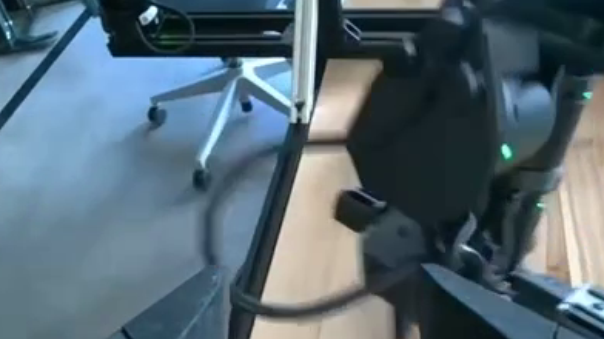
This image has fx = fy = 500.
How far is pixel (150, 6) from me, looking through this camera (m)? Roughly is fine. -> 0.6
Any idea how far pixel (31, 213) is from the office chair at pixel (228, 80) (m)? Roughly is fine. -> 0.8
For pixel (157, 236) and pixel (34, 33), which is farther from the camera? -> pixel (34, 33)
Does the camera see pixel (60, 17) at a greater distance than pixel (31, 213)? -> Yes.
Estimate the true distance between pixel (34, 33) and pixel (157, 236). In m, please. Roughly is fine. -> 1.7
Is pixel (131, 242) more in the foreground than the office chair at pixel (228, 80)? -> Yes.
I'd like to know the distance between pixel (150, 6) and pixel (60, 17). In m, please. Roughly is fine. -> 2.3
